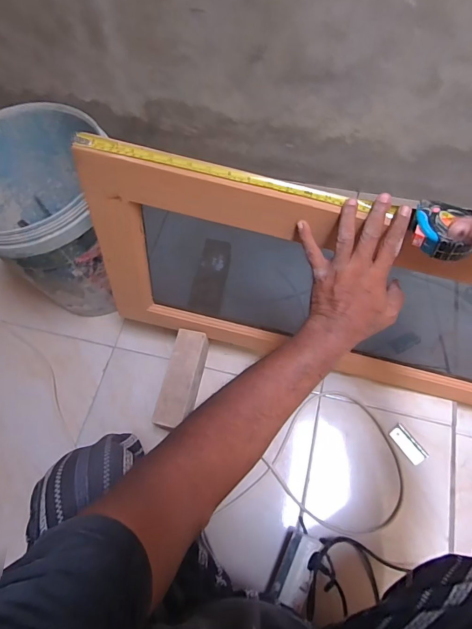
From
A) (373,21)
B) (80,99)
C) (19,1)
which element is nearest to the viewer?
(373,21)

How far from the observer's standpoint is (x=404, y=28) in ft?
2.000

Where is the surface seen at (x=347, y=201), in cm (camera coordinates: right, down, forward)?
(13.9, -14.0, 46.4)

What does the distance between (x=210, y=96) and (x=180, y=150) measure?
0.589ft

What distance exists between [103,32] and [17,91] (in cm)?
34.6

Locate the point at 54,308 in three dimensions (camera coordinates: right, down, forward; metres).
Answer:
(-0.462, -0.014, 0.949)

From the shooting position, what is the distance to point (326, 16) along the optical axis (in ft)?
2.011

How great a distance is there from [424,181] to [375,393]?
0.492 m

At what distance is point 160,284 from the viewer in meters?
1.061

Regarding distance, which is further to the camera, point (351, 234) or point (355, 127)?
point (355, 127)

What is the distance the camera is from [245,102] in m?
0.790

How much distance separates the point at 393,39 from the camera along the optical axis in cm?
62.6

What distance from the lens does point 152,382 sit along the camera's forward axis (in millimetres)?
863

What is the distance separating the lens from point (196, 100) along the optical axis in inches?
31.90

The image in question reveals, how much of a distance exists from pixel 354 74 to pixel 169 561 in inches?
31.51

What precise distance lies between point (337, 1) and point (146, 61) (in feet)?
1.222

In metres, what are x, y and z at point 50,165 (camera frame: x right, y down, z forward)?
(-0.409, -0.327, 0.821)

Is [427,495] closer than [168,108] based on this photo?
Yes

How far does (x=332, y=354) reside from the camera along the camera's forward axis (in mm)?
422

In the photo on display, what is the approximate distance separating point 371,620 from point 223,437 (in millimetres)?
293

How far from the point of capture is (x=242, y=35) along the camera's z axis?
66.9cm

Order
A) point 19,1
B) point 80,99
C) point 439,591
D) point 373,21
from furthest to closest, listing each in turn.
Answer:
point 80,99 > point 19,1 > point 373,21 > point 439,591

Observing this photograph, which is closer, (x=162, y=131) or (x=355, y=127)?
(x=355, y=127)
